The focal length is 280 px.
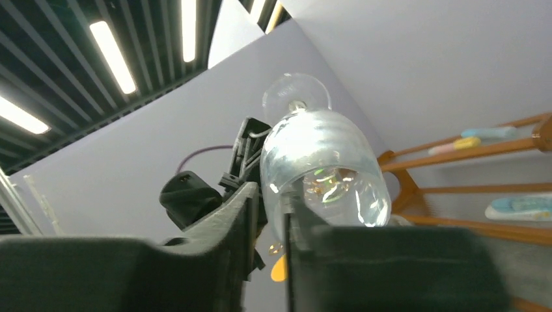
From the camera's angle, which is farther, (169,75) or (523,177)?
(169,75)

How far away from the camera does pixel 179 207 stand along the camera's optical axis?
12.80 inches

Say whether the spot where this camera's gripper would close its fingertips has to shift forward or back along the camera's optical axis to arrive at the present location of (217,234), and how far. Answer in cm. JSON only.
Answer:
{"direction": "back", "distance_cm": 7.0}

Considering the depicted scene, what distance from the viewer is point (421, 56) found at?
2.268 ft

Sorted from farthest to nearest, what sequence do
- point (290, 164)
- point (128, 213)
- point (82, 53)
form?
point (82, 53) > point (128, 213) > point (290, 164)

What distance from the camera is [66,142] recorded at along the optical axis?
3154 millimetres

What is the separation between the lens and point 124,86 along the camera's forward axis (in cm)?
293.0

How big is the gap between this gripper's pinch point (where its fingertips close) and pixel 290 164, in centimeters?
1.8

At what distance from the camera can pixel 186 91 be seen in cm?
94.9

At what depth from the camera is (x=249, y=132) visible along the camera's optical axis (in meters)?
0.358

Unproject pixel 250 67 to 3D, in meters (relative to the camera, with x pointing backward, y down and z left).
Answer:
(-0.986, -0.303, 0.108)

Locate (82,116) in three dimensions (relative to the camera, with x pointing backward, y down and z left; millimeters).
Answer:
(-2977, -412, 2118)

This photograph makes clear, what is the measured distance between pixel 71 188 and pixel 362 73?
0.970 meters

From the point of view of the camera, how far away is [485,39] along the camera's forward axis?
21.68 inches

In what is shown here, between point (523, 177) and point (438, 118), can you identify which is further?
point (438, 118)

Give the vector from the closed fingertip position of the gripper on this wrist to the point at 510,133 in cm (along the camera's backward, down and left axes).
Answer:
(-30.7, -5.3, -37.9)

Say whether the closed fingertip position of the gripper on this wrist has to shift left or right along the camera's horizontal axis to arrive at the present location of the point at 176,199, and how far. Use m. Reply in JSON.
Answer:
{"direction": "left", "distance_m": 0.115}

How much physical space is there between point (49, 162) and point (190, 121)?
438 millimetres

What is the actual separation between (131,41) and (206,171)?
2.326 m

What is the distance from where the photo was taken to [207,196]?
0.334 m

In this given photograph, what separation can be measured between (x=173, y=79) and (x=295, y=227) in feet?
12.530

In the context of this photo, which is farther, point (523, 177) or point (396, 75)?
point (396, 75)

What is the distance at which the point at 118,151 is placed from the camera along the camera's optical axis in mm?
887

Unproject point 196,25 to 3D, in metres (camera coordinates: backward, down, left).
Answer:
(-2.950, -1.356, 0.885)

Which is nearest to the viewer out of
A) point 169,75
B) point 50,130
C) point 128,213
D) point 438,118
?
point 438,118

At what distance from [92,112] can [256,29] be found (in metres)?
2.720

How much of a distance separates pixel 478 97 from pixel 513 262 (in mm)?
370
